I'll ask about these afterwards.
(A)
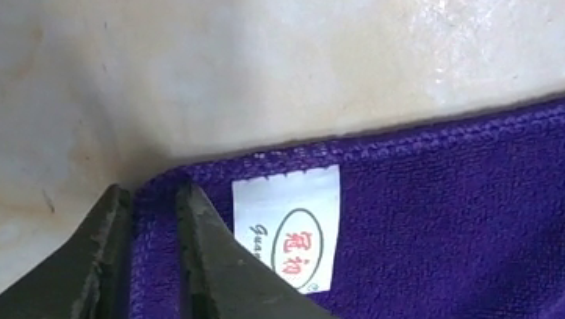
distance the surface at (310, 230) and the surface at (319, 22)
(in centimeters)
5.1
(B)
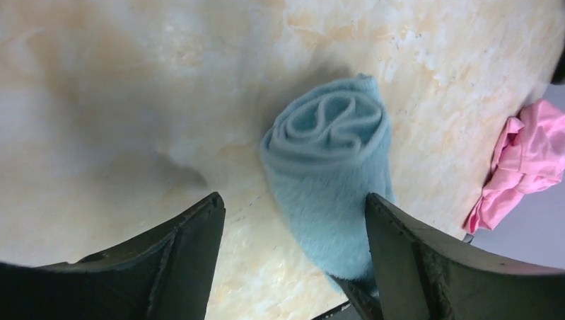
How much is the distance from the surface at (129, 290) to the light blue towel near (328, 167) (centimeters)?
9.8
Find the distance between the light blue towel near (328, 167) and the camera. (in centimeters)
14.3
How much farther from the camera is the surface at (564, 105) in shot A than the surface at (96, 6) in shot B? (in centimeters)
6.1
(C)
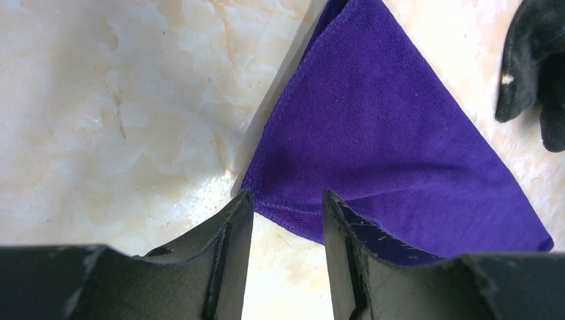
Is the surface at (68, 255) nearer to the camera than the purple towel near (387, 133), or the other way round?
surface at (68, 255)
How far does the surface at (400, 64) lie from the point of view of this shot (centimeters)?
19.3
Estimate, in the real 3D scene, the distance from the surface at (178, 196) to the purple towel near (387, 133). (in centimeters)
14.6
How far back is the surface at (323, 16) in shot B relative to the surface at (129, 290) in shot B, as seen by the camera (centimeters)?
8.8
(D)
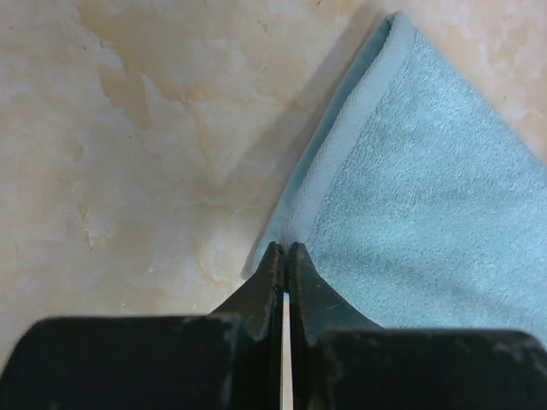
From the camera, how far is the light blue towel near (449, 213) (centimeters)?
21.5
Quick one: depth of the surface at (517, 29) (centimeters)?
21.9
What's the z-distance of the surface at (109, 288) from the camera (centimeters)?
16.7
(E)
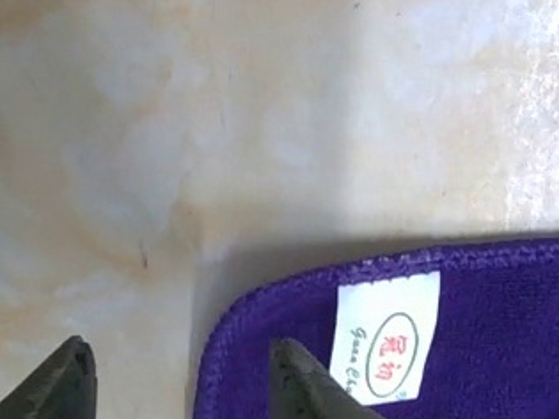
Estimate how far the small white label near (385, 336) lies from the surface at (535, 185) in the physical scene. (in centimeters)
4.7
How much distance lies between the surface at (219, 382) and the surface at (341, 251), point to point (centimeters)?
4.4
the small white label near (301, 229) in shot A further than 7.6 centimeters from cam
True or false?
true
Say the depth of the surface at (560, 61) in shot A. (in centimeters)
15.3
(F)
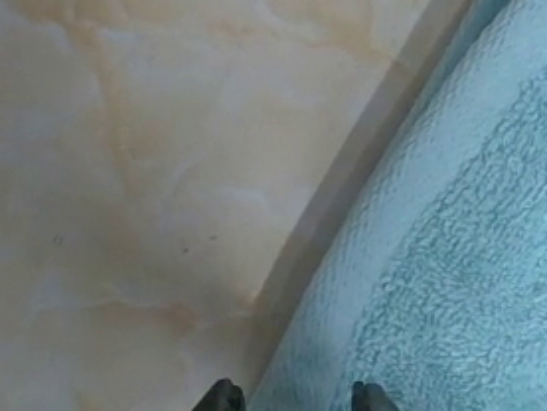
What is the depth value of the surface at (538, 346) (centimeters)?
17.1
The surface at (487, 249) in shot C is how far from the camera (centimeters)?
36.7
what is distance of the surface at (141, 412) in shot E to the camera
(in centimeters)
18.7
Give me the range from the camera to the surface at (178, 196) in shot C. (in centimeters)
15.5
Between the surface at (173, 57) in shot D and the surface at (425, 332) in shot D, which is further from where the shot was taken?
surface at (173, 57) in shot D
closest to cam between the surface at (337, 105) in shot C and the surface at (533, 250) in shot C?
surface at (337, 105) in shot C
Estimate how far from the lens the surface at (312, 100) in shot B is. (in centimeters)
15.8
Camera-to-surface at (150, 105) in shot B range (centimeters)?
11.9
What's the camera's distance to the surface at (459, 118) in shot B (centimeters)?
33.3
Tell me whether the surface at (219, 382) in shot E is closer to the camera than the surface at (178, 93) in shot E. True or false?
false
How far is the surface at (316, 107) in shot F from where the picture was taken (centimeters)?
15.7
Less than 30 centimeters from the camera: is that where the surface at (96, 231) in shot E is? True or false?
true
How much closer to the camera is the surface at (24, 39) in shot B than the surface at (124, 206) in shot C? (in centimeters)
5.3
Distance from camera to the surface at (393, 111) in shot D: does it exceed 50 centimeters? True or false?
false
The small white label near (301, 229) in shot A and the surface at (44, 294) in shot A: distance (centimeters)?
8.4
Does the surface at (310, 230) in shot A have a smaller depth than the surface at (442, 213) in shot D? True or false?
true
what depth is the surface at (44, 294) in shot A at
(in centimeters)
8.4
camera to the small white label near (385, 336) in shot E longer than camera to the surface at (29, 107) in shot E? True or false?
true
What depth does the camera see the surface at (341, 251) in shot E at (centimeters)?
17.6
